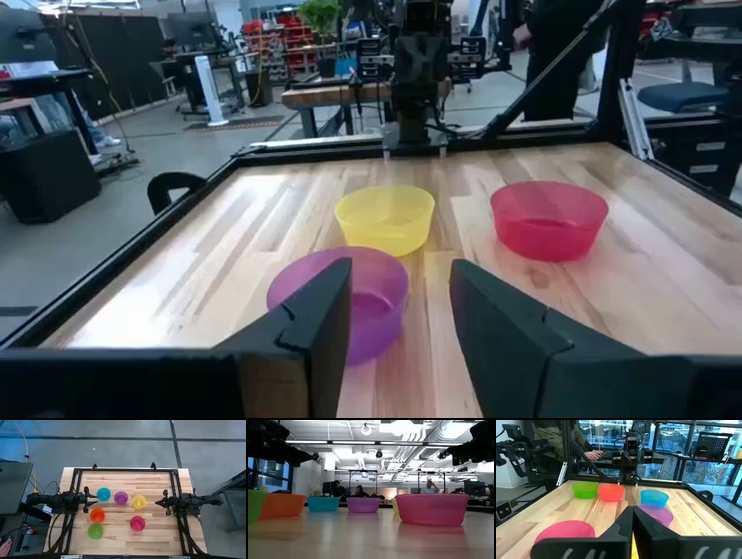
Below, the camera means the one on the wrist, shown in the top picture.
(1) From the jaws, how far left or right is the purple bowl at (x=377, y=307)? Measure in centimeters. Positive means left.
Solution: +0.7
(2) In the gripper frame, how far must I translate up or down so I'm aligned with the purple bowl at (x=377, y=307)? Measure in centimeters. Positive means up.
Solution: -14.8
